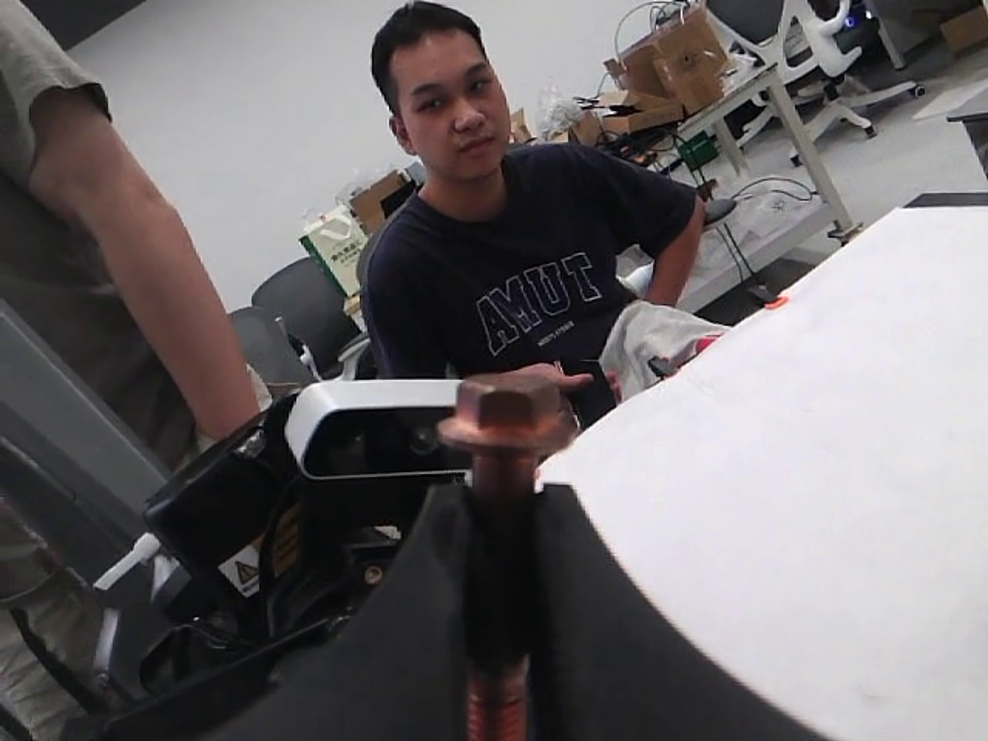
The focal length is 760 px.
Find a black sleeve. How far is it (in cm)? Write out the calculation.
Pixel: (406, 348)
Edges: (366, 327), (426, 304)
Apparent size = √((426 - 366)² + (327 - 304)²) = 64 px
Real size ≈ 10.1 cm
Depth = focal length · real size / apparent size = 760 · 10.1 / 64 = 119.9 cm
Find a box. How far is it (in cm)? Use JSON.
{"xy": [965, 31], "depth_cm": 306.4}
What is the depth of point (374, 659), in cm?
7.2
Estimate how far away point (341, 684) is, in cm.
6.7
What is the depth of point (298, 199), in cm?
360.1
